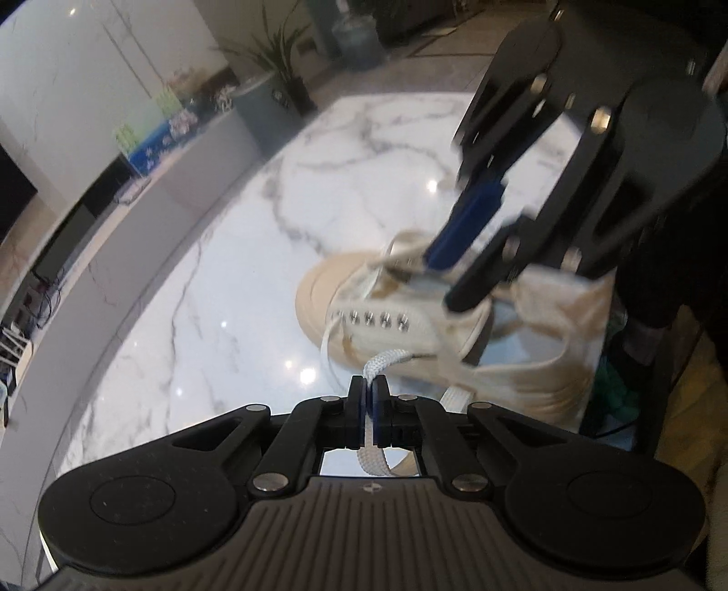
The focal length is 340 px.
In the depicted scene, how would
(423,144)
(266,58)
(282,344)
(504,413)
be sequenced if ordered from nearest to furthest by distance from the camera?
(504,413) → (282,344) → (423,144) → (266,58)

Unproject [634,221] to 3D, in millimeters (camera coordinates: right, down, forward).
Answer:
(87, -27, 84)

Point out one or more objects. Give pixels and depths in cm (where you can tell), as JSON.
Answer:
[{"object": "table", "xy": [219, 292], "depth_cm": 42.2}, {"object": "cream sneaker", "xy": [455, 333]}, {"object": "white shoelace", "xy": [381, 360]}]

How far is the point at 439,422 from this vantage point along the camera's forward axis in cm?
9.2

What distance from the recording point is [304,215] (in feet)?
1.476

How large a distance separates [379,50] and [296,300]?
2.290 meters

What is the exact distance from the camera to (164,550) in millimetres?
32

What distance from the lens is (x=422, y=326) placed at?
19.9cm

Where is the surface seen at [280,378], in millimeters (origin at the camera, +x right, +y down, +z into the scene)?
(-88, 74, 318)

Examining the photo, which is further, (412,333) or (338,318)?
(338,318)

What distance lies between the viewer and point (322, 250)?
1.303 feet

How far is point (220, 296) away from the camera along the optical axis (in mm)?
416

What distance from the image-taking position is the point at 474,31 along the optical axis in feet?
6.491

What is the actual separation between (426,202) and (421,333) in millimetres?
236

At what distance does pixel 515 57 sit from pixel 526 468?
0.176m

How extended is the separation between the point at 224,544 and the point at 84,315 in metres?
1.557

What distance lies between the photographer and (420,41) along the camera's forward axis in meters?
2.053

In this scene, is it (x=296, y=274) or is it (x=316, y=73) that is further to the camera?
(x=316, y=73)
